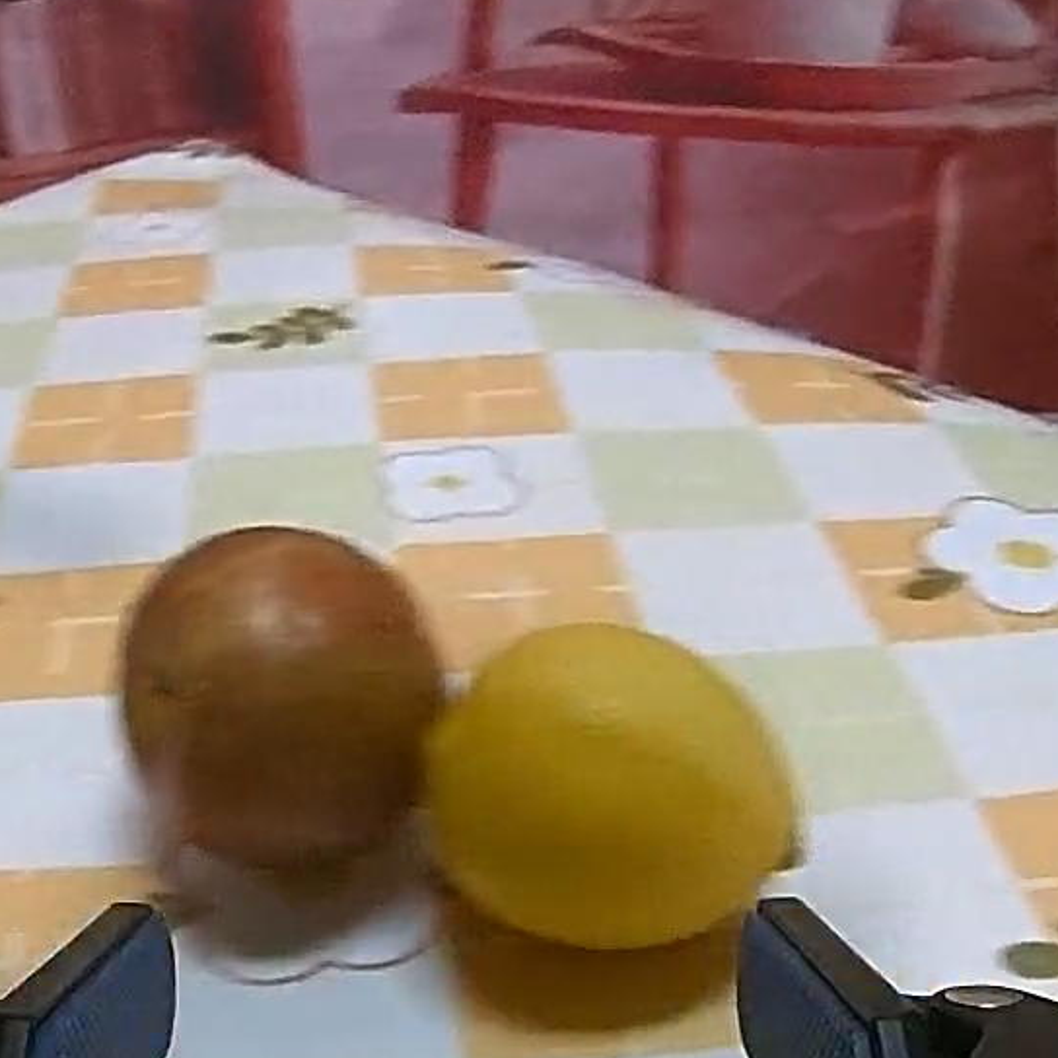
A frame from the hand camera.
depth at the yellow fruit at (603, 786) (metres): 0.23
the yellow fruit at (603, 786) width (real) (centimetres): 6
